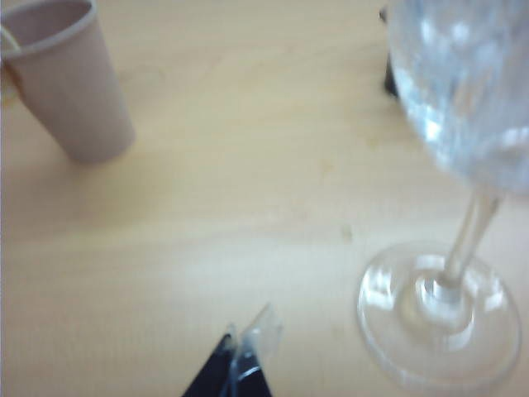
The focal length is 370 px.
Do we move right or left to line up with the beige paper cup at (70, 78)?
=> Left
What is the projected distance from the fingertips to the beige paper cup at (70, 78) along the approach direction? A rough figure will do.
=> 17 centimeters
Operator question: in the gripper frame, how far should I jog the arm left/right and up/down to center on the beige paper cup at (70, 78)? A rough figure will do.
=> 11 centimeters left; 3 centimeters up
